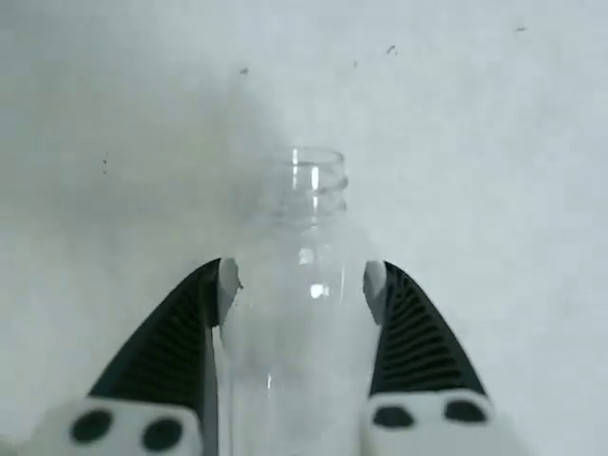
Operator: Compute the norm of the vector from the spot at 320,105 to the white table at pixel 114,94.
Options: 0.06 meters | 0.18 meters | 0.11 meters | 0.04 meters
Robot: 0.06 meters
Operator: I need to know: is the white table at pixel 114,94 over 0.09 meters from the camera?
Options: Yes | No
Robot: Yes
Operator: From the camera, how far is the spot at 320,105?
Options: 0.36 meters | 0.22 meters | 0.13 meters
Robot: 0.13 meters
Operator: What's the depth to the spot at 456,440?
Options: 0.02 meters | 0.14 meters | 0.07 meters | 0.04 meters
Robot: 0.07 meters
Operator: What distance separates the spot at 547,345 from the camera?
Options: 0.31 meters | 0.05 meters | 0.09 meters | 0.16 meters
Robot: 0.16 meters
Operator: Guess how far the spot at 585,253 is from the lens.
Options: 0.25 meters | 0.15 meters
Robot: 0.15 meters
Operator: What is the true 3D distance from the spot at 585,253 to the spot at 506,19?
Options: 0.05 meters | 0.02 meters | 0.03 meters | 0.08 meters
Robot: 0.08 meters
